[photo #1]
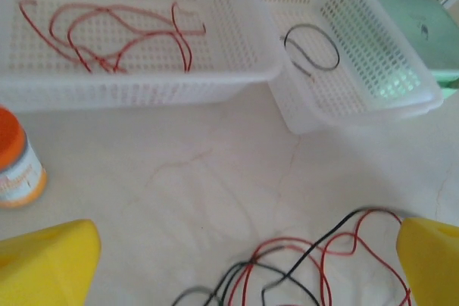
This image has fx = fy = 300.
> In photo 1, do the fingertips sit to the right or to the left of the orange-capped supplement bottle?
right
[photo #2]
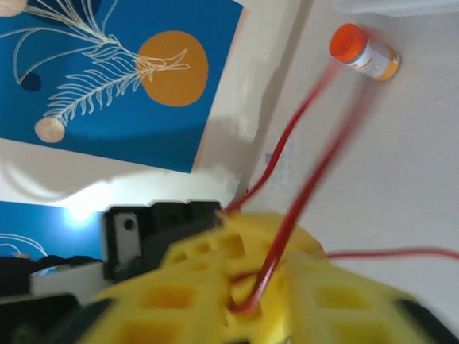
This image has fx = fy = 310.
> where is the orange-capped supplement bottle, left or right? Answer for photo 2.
right
